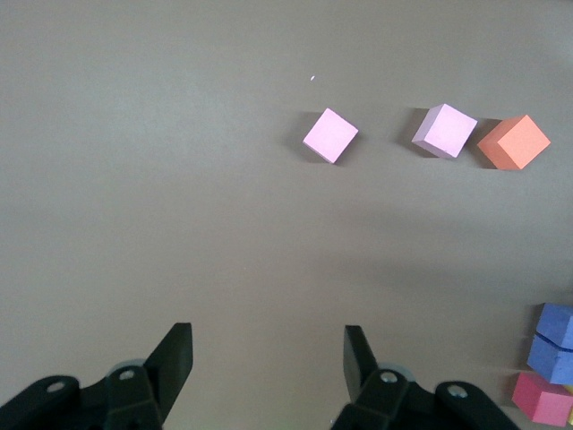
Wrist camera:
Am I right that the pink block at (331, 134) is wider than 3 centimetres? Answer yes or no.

yes

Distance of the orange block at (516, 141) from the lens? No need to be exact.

54 centimetres

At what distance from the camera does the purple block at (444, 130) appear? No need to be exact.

53 centimetres

